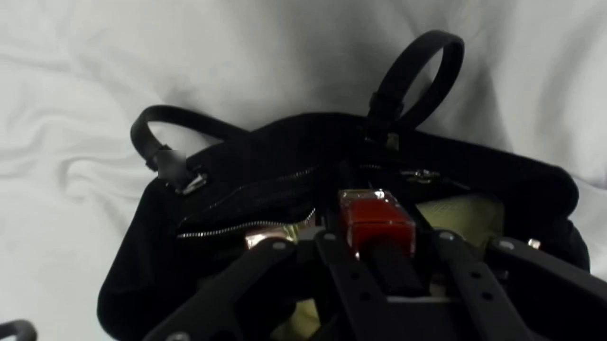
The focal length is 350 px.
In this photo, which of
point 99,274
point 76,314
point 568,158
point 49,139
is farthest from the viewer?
point 76,314

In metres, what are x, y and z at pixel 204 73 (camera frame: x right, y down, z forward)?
(-0.080, -0.079, 0.276)

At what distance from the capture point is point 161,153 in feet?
0.70

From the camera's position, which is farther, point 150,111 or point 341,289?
point 150,111

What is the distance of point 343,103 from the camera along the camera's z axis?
280mm

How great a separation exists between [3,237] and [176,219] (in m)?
0.25

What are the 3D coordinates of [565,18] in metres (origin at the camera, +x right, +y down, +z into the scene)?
(0.180, -0.107, 0.241)

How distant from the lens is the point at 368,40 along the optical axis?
258 millimetres

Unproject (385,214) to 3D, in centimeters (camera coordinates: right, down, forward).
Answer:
(3.3, 1.7, 14.2)

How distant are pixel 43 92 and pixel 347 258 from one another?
1.017 ft

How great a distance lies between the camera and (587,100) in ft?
0.86

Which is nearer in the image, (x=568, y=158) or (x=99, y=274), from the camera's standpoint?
(x=568, y=158)

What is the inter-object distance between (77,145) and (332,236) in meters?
0.28

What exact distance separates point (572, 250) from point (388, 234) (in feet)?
0.36

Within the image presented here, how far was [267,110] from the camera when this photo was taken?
0.29 meters

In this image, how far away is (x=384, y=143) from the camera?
212 mm

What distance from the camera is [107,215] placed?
13.37 inches

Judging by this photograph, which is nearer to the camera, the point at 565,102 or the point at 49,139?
the point at 565,102

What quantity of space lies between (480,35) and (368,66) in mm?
81

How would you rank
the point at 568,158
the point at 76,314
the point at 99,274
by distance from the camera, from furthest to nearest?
the point at 76,314 → the point at 99,274 → the point at 568,158

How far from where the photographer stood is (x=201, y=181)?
23.3 cm

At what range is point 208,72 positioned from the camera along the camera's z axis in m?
0.28
